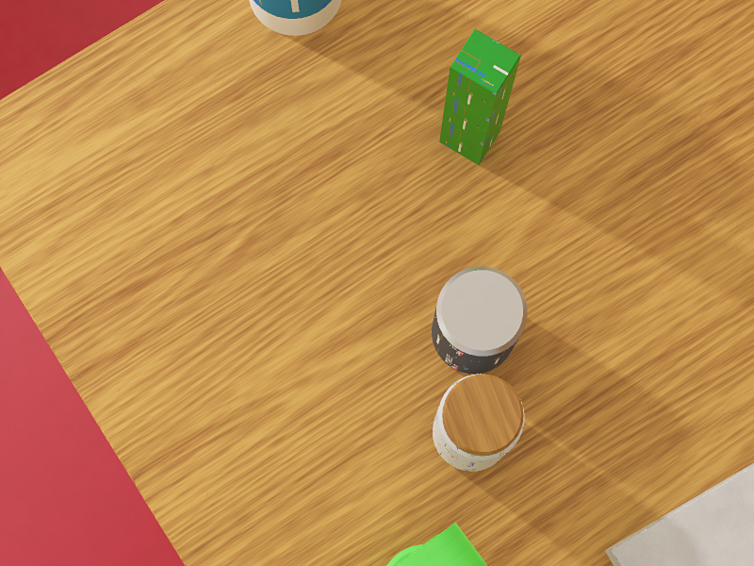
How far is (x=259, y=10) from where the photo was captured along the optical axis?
1.27 metres

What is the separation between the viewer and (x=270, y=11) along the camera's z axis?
49.34 inches

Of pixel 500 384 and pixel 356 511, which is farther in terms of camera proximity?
pixel 356 511

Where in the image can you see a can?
(478, 319)

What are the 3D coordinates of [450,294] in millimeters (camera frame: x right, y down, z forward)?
(60, 10, 1135)

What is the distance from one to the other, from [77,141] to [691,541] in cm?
64.4

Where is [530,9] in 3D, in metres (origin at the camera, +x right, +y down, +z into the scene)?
(0.142, -0.253, 1.303)

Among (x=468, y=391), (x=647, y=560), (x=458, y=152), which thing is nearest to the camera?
(x=468, y=391)

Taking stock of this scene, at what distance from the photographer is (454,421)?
42.52 inches

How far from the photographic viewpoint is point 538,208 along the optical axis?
1264 millimetres

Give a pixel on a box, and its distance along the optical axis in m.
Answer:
(478, 95), 1.109 m

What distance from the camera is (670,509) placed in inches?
47.60

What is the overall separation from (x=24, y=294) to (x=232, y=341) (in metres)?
0.19

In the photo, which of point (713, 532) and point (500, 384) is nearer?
point (500, 384)

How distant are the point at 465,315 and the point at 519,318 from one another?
4.4cm

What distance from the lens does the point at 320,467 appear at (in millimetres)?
1216

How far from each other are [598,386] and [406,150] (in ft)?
0.90

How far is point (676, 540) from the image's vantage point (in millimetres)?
1171

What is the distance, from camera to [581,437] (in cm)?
122.2
